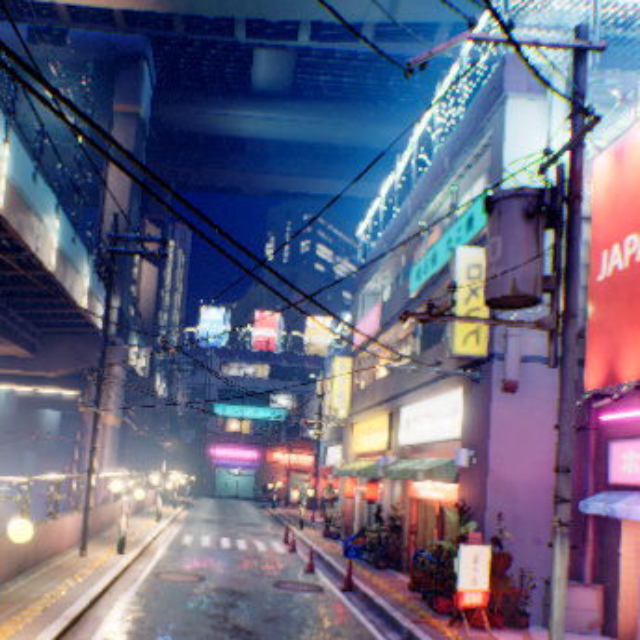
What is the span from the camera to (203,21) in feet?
106

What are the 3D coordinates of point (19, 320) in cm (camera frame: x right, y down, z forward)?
(-1389, 0, 2614)

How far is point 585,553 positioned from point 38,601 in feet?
36.6

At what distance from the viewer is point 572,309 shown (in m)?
9.71

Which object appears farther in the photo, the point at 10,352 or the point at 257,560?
the point at 10,352

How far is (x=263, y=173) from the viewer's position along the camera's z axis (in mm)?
45569

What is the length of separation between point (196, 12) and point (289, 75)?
30.3 ft

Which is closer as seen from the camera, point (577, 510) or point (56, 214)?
point (577, 510)

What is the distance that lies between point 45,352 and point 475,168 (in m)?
22.1

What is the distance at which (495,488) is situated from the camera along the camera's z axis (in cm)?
1326

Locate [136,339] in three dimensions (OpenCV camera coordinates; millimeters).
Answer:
(-12735, 1384, 40169)

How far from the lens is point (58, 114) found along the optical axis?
4.19 meters

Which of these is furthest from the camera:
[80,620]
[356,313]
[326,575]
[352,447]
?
[356,313]

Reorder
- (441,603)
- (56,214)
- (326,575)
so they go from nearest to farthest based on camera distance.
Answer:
(441,603) → (326,575) → (56,214)

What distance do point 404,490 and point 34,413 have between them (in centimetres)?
3598

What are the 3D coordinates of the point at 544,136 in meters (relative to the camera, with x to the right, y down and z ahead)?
(4.87, -3.92, 15.45)

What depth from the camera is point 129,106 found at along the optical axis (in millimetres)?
33669

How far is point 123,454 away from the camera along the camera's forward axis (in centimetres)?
4289

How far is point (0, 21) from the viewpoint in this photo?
103ft

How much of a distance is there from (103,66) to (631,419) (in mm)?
31960

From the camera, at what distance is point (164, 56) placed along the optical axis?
3644 centimetres

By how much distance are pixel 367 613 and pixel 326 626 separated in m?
1.87

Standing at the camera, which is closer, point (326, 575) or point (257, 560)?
point (326, 575)
